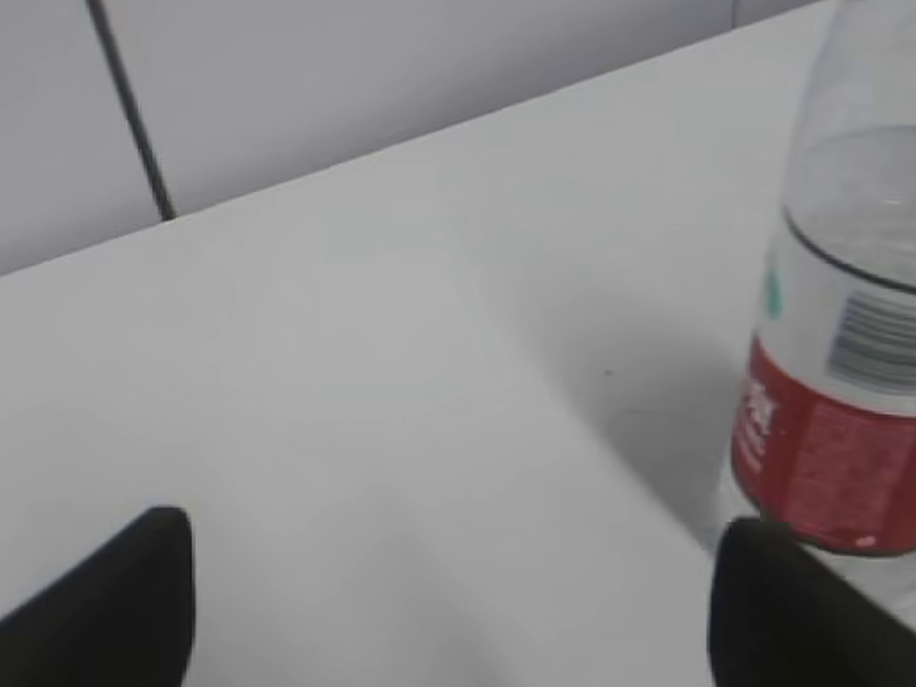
Q1. If this photo were flipped top to bottom, which half would the barcode appear in, left or right?
A1. Right.

Q2. Would turning the camera right swing it away from or toward the barcode?
A2. Toward.

